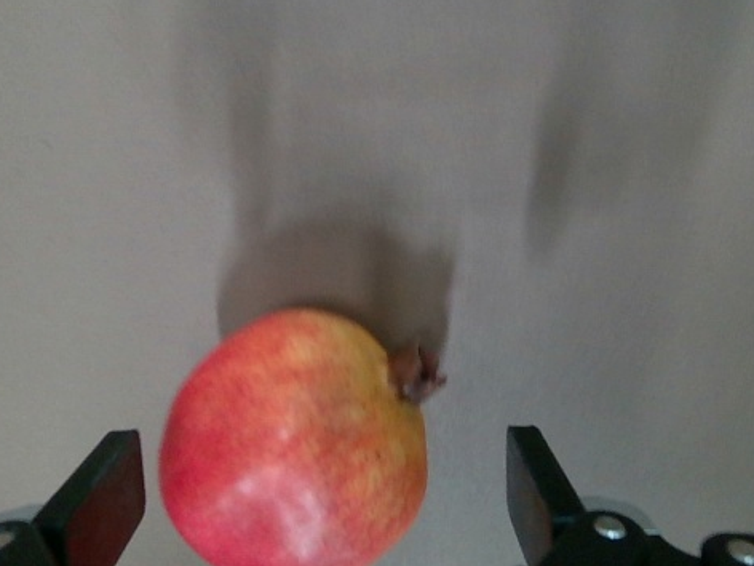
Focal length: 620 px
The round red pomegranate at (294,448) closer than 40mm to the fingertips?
Yes.
